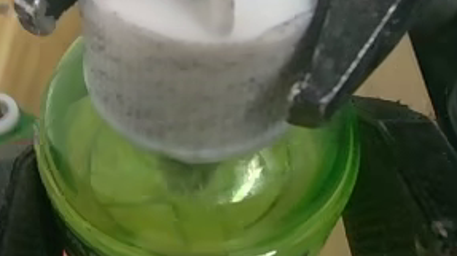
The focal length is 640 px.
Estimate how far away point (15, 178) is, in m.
0.08
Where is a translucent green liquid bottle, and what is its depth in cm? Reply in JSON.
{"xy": [193, 248], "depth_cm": 7.2}
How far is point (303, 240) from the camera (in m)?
0.07
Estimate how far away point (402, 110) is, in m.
0.08
